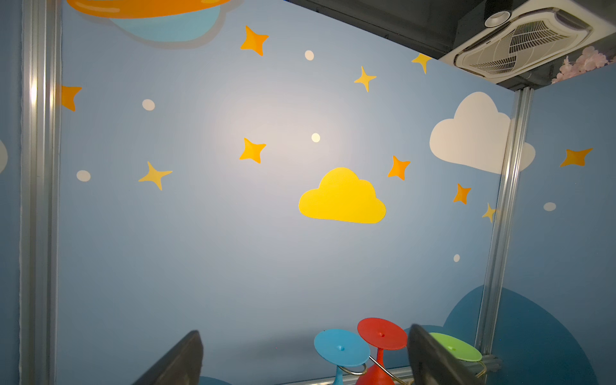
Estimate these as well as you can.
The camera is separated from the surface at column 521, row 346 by 660 mm.
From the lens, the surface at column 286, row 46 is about 482 mm away.
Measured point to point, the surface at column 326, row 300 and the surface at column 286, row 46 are 583 mm apart.
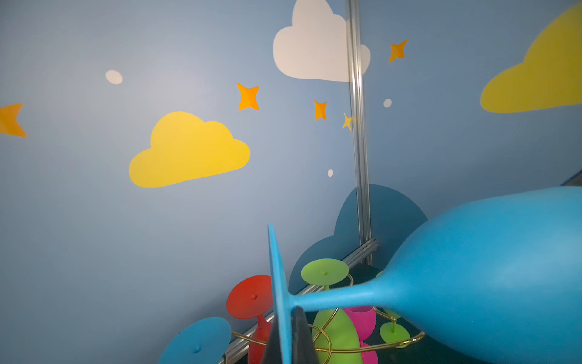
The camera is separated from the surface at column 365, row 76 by 700 mm.
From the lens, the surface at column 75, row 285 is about 346 mm away.
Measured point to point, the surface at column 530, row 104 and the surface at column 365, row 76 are 414 mm apart.
